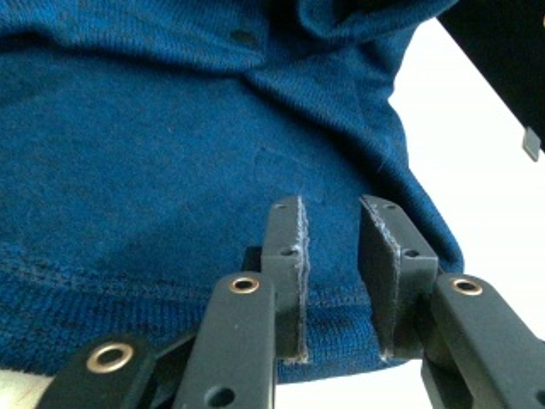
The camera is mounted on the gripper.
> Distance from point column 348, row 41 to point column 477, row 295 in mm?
163 mm
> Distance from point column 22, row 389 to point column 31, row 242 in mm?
33 mm
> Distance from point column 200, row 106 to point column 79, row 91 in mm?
50 mm
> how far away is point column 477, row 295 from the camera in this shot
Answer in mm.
64 mm
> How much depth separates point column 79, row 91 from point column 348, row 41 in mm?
70 mm
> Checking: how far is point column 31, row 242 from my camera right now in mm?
95 mm
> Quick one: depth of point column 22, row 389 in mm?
84 mm
